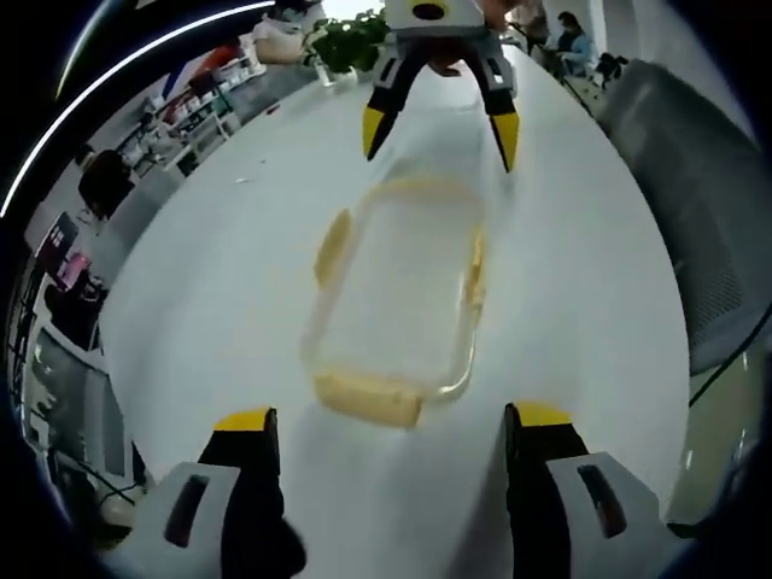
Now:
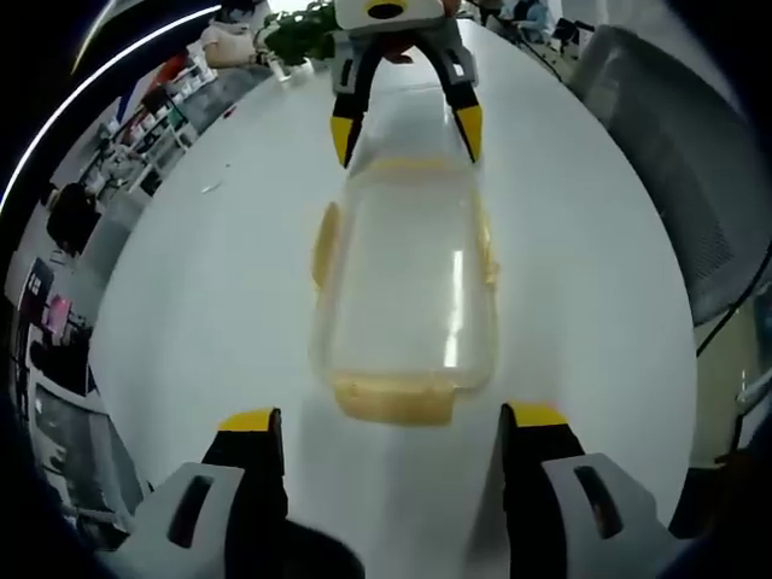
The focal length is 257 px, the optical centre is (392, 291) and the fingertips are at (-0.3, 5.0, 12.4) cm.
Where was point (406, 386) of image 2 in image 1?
[377, 387]
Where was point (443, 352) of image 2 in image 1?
[421, 361]
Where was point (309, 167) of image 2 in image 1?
[336, 174]
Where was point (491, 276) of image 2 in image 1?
[477, 298]
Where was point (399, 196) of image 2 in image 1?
[414, 214]
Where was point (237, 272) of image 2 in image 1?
[251, 263]
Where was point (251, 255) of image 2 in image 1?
[267, 249]
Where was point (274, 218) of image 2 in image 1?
[294, 219]
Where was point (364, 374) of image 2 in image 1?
[344, 370]
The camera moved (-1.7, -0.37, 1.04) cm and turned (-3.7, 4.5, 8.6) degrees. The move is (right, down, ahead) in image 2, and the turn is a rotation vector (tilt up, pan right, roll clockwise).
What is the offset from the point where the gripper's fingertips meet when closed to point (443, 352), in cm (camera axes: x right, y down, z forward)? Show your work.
In image 1: (421, 361)
Lens distortion: small
Without the rotation = (421, 361) rotated by (3.7, -4.5, -8.6) degrees = (409, 340)
Disparity in x = 409 - 443 = -34 px
Pixels from centre = 409 - 392 = 17 px
Depth = (focal length * move right - pixels from centre * move ahead) / disparity = (257 * (-1.7) - 17 * 1.04) / (-34) = (-436.9 - 17.68) / (-34) = -454.58 / (-34) = 13.4 cm
Right of the camera = (x - centre x) * depth / focal length = (443 - 392) * 13.4 / 257 = 2.7 cm
Down from the camera = (y - centre y) * depth / focal length = (352 - 291) * 13.4 / 257 = 3.2 cm
From the fingertips = (right, down, depth) - fingertips = (2.7, 3.2, 13.4) - (-0.3, 5.0, 12.4) = (3.0, -1.8, 1.0) cm
Between the fingers? maybe
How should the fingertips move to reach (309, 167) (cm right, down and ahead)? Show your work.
In image 1: (336, 174)
Lens distortion: too large to triangulate
Depth by eye ~ 26.1 cm
Right of the camera ~ -9.7 cm
Down from the camera ~ -14.3 cm
From the fingertips = (right, down, depth) - fingertips = (-9.7, -14.3, 26.1) - (-0.3, 5.0, 12.4) = (-9.4, -19.3, 13.7) cm
Between the fingers? no
